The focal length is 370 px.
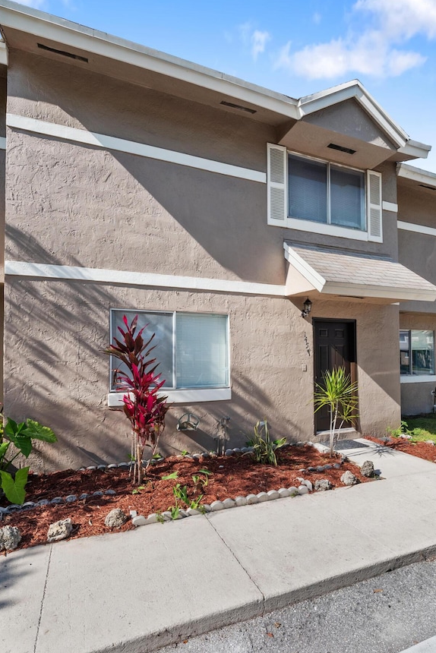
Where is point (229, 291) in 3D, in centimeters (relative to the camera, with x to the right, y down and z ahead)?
(22, -67, 695)

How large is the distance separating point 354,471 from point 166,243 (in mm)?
4902

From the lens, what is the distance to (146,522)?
425 cm

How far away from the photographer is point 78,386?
5.82 m

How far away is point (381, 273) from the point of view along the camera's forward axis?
299 inches

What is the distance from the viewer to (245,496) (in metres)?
4.89

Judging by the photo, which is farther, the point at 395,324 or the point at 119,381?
the point at 395,324

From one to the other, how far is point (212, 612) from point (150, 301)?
4485 millimetres

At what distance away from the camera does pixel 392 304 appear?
856 centimetres

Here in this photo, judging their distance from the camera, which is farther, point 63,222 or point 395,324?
point 395,324

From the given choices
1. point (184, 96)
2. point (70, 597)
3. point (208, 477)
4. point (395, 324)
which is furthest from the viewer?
point (395, 324)

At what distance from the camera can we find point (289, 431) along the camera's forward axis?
24.0ft

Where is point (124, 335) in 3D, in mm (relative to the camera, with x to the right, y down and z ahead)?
(-1298, 119, 5156)

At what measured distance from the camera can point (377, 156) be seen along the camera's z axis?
26.4ft

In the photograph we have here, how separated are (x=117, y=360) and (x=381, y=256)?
20.7ft

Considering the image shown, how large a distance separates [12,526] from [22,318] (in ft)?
9.32

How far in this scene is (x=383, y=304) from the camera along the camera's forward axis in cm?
842

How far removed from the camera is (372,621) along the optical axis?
300 cm

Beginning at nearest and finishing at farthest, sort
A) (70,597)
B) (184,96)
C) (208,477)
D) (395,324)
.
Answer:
(70,597), (208,477), (184,96), (395,324)

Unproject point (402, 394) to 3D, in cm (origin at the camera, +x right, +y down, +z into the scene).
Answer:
(509, 186, 1030)

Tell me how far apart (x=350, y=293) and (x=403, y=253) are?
13.5 feet

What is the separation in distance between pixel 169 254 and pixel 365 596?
530 cm
